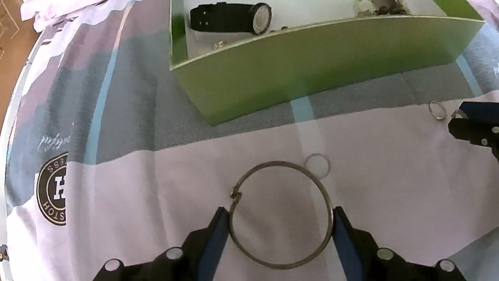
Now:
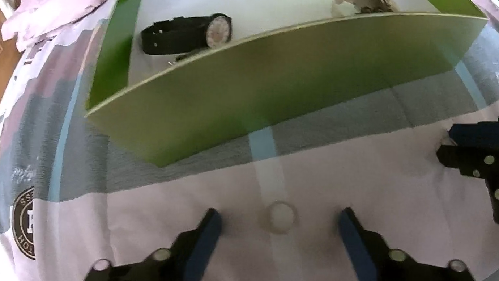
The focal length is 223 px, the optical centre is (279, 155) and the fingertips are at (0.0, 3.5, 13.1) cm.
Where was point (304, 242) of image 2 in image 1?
[337, 187]
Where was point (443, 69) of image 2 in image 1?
[445, 61]
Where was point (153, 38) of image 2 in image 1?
[204, 18]
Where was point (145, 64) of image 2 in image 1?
[193, 39]
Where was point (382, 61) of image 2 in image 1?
[393, 51]
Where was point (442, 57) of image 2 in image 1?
[445, 51]
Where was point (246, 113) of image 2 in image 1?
[287, 86]
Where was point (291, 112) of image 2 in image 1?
[324, 86]
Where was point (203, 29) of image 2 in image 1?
[250, 14]
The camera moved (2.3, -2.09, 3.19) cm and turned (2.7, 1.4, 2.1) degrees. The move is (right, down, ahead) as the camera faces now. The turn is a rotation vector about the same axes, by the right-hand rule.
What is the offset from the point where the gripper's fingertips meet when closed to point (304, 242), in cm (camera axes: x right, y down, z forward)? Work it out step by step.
Match in image 1: (337, 187)
Lens distortion: too large to triangulate
Estimated depth: about 11.7 cm
Right of the camera: about 1.4 cm
Down from the camera: about 4.9 cm
From the fingertips = (right, down, depth) - fingertips = (1.4, 4.9, 11.7) - (0.0, 3.5, 13.1) = (1.4, 1.4, -1.4) cm
Is that point where the fingertips would close? yes
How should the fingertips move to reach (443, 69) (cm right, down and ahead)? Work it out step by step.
Match in image 1: (445, 61)
Lens distortion: too large to triangulate
Estimated depth: about 15.3 cm
Right of the camera: about 15.2 cm
Down from the camera: about -7.9 cm
From the fingertips = (right, down, depth) - fingertips = (15.2, -7.9, 15.3) - (0.0, 3.5, 13.1) = (15.2, -11.4, 2.2) cm
Is that point where the fingertips would close? no
